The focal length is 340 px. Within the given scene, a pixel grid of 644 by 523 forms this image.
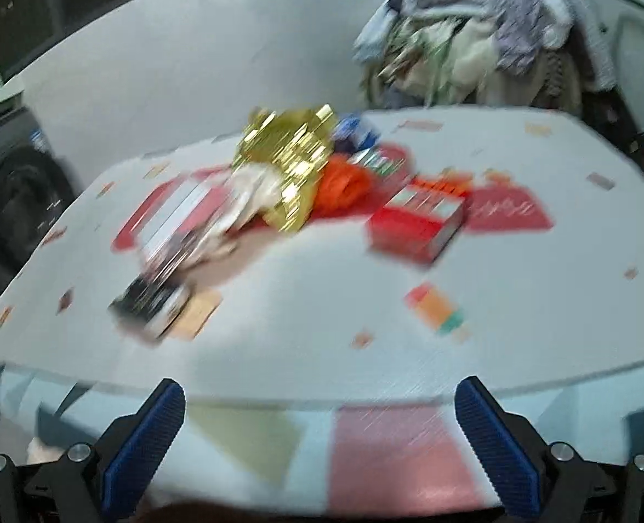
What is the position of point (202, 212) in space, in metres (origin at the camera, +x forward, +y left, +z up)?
(0.276, 0.102, 0.043)

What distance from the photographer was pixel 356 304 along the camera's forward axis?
0.231 metres

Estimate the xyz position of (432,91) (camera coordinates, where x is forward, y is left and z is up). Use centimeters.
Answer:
(70.7, -26.1, 41.3)

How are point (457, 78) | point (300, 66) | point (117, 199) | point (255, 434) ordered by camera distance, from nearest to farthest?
point (255, 434), point (117, 199), point (457, 78), point (300, 66)

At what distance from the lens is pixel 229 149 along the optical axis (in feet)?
1.752

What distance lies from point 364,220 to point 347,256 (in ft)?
0.164

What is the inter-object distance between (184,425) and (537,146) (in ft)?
1.656

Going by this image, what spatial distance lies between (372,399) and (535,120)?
535 mm

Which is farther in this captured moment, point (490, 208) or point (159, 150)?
point (159, 150)

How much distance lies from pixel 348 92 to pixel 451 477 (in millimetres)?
1249

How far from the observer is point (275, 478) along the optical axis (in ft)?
0.512

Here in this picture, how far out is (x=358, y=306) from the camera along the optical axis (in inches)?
9.03

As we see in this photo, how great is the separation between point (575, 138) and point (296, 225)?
457 mm

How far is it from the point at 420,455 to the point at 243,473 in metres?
0.099

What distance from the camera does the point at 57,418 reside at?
19.7cm

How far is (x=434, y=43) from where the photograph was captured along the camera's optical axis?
2.165 feet

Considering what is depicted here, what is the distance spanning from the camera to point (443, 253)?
25.2cm

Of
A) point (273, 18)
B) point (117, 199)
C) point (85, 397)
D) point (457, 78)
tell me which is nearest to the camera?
point (85, 397)

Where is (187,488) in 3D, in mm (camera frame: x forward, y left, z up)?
(160, 83, -137)

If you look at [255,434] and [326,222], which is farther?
[326,222]

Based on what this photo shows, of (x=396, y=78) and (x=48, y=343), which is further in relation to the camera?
(x=396, y=78)

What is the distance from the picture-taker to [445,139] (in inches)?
16.44

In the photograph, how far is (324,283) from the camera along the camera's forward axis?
0.829 ft
